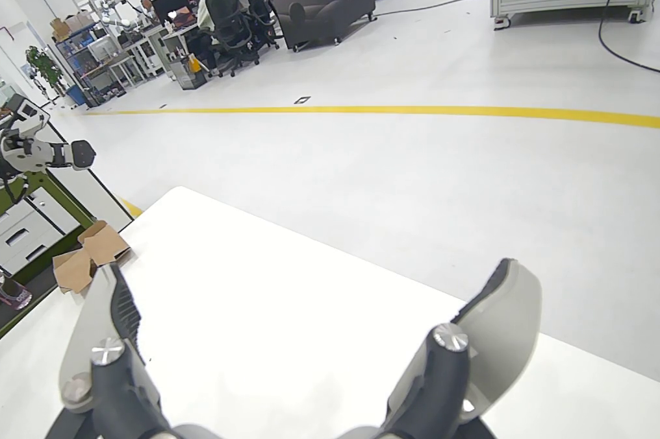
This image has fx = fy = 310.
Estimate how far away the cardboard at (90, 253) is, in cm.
58.1
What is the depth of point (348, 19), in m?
2.98
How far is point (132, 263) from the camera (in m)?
0.60
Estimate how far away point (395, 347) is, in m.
0.33
